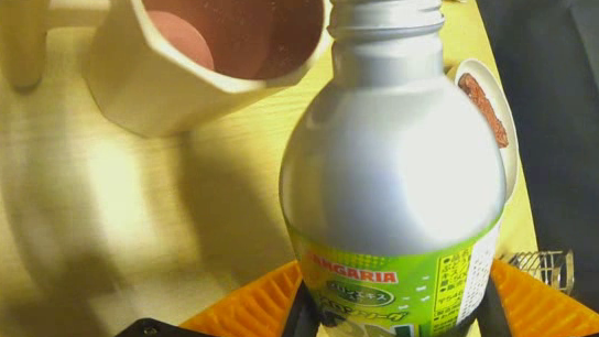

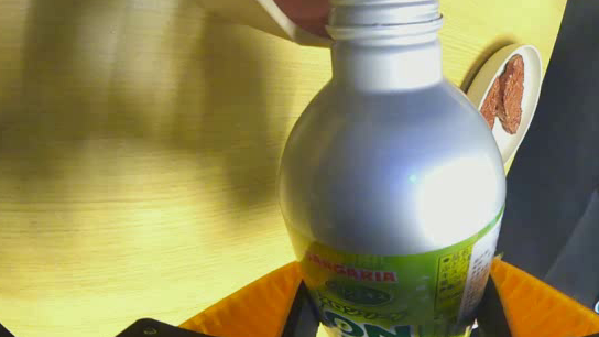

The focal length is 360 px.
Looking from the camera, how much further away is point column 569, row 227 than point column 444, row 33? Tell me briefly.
Roughly 23.7 centimetres farther from the camera.
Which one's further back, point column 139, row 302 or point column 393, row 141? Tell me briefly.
Looks like point column 139, row 302.
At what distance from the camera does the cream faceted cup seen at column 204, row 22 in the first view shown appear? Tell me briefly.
Somewhere near 20.1 centimetres.
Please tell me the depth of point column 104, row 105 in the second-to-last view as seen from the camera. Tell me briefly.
18.3 centimetres, roughly.
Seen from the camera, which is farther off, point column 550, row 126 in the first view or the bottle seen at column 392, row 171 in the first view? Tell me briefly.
Point column 550, row 126 in the first view.
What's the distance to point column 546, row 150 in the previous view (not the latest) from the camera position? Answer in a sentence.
That's 57.1 centimetres.
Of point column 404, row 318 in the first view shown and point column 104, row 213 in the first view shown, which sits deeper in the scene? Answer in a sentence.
Point column 104, row 213 in the first view shown is the more distant one.
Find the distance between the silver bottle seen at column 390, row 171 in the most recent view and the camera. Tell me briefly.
Around 7.6 centimetres.
